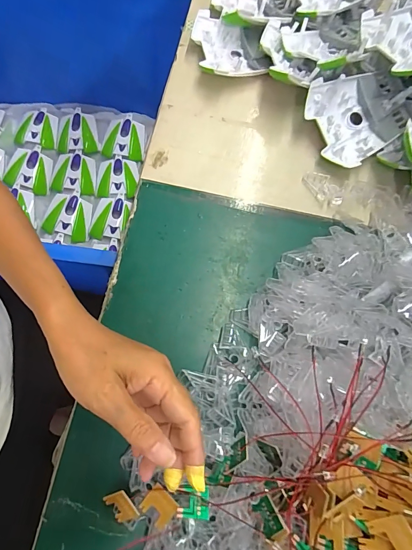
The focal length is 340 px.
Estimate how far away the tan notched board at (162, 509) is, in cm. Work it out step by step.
Endpoints: (146, 493), (172, 519)
True span ≈ 3.0 cm
Apparent span = √((172 − 146)² + (519 − 493)²) = 37 px
Distance = focal length × true span / apparent span = 340 × 3.0 / 37 = 27.6 cm
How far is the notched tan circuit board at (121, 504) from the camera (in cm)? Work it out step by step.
Endpoints: (112, 493), (131, 521)
True span ≈ 2.9 cm
Apparent span = √((131 − 112)² + (521 − 493)²) = 34 px
Distance = focal length × true span / apparent span = 340 × 2.9 / 34 = 29.0 cm
